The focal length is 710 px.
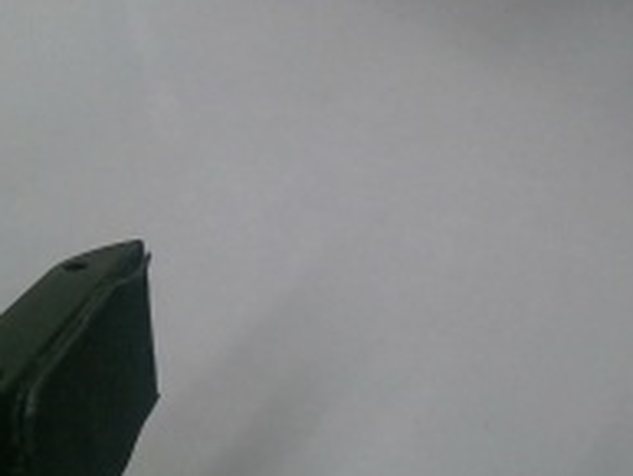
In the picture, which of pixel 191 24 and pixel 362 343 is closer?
pixel 362 343

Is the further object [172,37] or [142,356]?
[172,37]

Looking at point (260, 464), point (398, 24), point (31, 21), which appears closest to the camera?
point (260, 464)

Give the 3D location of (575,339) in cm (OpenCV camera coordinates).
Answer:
(7.4, 2.9, 19.9)

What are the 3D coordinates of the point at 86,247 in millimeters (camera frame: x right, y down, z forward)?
(-56, 3, 177)

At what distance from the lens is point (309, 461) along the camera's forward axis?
0.525ft

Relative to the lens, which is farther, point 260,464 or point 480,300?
point 480,300

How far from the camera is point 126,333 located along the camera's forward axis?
0.092 meters

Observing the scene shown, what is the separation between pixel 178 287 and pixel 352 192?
0.200 ft

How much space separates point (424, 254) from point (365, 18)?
102 millimetres

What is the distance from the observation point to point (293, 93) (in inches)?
8.94

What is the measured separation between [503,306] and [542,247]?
1.14 inches

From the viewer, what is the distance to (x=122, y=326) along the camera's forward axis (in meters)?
0.091

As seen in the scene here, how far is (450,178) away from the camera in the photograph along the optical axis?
22.3 centimetres

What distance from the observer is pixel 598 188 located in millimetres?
238

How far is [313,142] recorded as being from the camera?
0.217 m

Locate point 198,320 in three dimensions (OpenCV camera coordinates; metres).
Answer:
(-0.028, 0.020, 0.174)

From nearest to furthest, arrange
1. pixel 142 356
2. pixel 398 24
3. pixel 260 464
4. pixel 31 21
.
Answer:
pixel 142 356 < pixel 260 464 < pixel 31 21 < pixel 398 24

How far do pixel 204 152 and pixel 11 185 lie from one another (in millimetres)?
52

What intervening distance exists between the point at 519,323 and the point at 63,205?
126 millimetres

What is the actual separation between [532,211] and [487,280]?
35 mm

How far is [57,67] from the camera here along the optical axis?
0.208 meters

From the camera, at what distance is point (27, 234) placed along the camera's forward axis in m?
0.175
